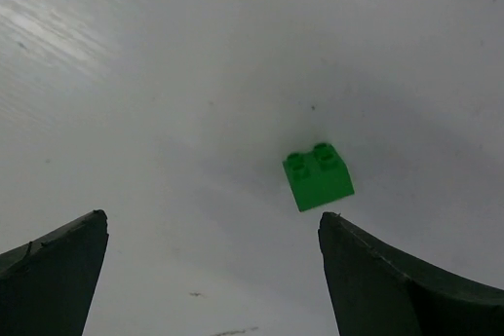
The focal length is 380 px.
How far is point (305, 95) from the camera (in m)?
0.216
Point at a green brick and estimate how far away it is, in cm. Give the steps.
Position in the image: (320, 176)
Opposite edges: (289, 185), (345, 165)
Span in the image = √((345 − 289)² + (185 − 165)²) = 59 px
Physical span ≈ 3.1 cm
Distance = focal length × physical span / span in the image = 380 × 3.1 / 59 = 20.0 cm
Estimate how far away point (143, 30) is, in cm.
20.0
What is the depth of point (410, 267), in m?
0.089
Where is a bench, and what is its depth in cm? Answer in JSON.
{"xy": [101, 57], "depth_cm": 20.6}
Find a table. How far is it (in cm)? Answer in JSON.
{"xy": [51, 28], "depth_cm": 20.0}
